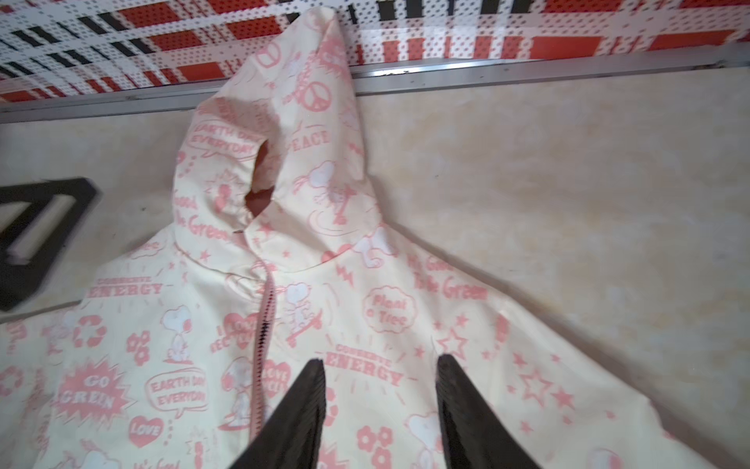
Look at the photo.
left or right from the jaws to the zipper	left
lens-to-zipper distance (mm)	264
